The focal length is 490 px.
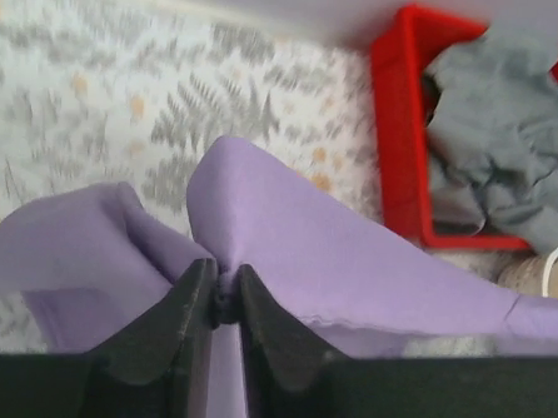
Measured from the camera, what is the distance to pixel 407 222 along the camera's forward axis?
1.919ft

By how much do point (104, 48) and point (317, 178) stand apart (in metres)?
0.274

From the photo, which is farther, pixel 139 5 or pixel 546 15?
pixel 546 15

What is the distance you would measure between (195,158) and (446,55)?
38.2cm

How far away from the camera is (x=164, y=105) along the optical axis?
19.35 inches

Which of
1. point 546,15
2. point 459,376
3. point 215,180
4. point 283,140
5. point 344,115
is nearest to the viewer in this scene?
point 459,376

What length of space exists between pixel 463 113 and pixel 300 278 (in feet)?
1.629

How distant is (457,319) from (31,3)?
1.451 feet

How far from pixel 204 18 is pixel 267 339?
512 millimetres

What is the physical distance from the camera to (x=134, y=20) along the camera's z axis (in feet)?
1.597

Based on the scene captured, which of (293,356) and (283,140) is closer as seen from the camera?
(293,356)

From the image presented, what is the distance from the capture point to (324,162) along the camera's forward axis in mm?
594

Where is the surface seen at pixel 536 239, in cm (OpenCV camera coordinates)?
(31.8, 3.8, 64.3)

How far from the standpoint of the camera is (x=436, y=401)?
0.105 feet

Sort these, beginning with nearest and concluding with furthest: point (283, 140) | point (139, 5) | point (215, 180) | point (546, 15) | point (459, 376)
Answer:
1. point (459, 376)
2. point (215, 180)
3. point (139, 5)
4. point (283, 140)
5. point (546, 15)

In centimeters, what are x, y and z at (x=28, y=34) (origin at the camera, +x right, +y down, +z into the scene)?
(-23.0, -16.1, 42.7)

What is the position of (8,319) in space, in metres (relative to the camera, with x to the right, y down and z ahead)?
(-0.225, 0.092, 0.385)

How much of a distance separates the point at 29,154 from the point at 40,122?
0.032 meters

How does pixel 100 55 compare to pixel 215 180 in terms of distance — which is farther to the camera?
pixel 100 55

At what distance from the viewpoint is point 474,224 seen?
602 mm

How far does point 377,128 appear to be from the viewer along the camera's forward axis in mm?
645

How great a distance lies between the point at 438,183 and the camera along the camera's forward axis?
2.157 ft

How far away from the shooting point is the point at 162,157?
0.482m
